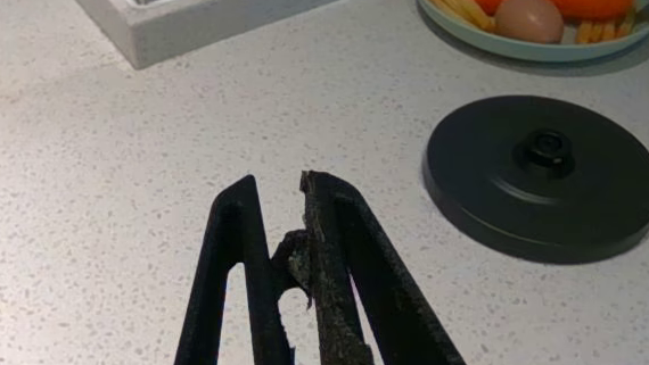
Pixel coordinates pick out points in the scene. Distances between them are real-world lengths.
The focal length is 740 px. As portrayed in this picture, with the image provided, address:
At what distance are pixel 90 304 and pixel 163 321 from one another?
43 millimetres

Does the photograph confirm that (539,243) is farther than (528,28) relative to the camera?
No

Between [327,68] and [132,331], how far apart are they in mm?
266

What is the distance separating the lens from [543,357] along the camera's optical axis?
383mm

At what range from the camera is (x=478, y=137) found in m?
0.490

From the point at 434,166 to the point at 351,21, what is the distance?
196 mm

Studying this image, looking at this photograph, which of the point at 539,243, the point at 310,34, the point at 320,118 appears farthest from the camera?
the point at 310,34

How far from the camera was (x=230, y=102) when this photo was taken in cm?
52.7

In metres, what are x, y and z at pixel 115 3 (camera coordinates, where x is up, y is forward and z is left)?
(0.136, 0.551, 0.160)

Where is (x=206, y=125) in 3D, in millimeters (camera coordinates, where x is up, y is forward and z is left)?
(39, 509, 83)

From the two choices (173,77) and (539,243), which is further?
(173,77)

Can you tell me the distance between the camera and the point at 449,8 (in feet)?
1.976

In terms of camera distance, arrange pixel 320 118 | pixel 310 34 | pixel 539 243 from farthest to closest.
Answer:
pixel 310 34
pixel 320 118
pixel 539 243

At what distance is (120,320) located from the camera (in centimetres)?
38.5

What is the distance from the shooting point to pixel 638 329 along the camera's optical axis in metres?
0.399

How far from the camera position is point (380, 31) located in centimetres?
60.4

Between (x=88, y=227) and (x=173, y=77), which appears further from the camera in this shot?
(x=173, y=77)

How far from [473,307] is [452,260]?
3.4cm

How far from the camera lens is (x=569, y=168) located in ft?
1.515

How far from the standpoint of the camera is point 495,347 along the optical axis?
386 millimetres

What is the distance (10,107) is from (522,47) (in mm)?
372

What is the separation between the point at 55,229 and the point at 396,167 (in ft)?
0.718

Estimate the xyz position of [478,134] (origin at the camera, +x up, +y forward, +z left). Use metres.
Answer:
(0.030, 0.490, -0.097)
